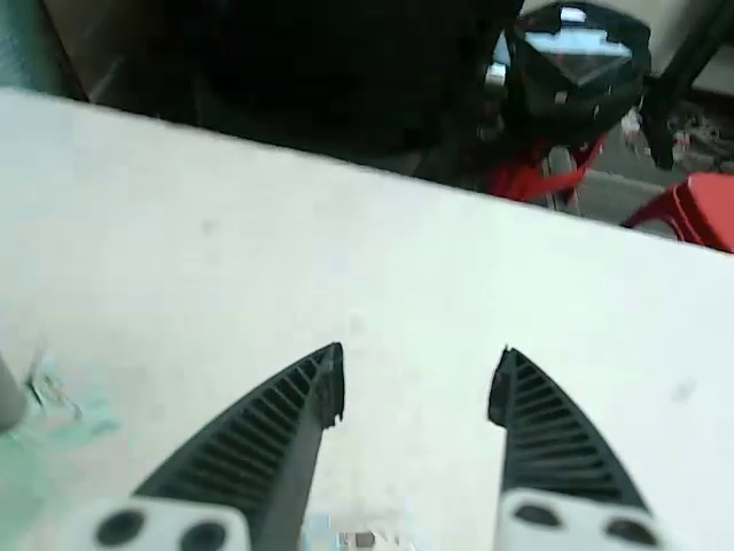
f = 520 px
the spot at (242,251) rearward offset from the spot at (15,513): 0.120 meters.
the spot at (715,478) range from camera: 0.348 meters.
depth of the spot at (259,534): 0.078 meters.
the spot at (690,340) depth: 0.413 meters.
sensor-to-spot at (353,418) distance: 0.319 meters.
